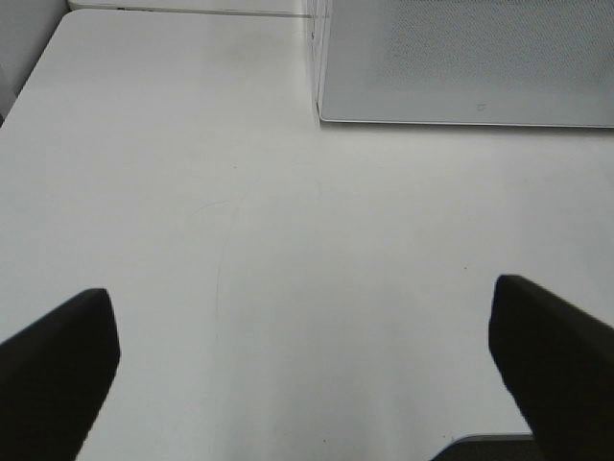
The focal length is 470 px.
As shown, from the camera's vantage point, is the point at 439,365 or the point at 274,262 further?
the point at 274,262

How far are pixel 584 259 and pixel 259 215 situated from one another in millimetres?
307

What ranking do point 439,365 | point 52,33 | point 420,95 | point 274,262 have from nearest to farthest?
point 439,365, point 274,262, point 420,95, point 52,33

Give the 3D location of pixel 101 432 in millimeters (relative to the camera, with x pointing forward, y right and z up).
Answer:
(327, -140, -153)

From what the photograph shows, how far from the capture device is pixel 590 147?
1.789 ft

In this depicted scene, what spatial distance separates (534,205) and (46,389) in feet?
1.596

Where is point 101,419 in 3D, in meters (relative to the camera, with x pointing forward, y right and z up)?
(0.333, -0.142, -0.146)

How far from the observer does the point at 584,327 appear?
91 millimetres

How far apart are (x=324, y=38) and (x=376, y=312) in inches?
10.36

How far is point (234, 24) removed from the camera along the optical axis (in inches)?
26.65

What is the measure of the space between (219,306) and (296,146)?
0.208 metres

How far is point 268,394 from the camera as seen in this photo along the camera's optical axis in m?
0.351

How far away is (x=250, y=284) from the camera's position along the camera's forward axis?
0.409m

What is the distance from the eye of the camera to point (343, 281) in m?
0.416

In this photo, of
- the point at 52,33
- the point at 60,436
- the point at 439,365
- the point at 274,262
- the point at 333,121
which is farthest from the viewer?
the point at 52,33

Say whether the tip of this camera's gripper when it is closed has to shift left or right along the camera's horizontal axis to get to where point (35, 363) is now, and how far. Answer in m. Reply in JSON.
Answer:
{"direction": "left", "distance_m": 0.049}

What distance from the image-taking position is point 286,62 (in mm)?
625

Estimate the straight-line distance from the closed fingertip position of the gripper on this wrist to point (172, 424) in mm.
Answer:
261

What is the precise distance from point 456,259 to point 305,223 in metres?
0.144

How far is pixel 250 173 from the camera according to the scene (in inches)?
19.44

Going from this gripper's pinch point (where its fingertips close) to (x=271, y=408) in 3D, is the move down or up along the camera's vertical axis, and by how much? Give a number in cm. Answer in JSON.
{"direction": "down", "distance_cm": 11.2}

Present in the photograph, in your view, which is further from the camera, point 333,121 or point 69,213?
point 333,121

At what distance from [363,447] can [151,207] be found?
0.921 ft

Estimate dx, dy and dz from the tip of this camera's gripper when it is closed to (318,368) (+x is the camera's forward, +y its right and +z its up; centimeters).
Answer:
(24.4, 1.0, -9.0)

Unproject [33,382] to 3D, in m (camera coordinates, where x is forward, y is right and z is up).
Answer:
(0.087, -0.050, -0.032)

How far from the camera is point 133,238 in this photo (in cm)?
43.3

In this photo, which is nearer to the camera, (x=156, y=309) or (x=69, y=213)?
(x=156, y=309)
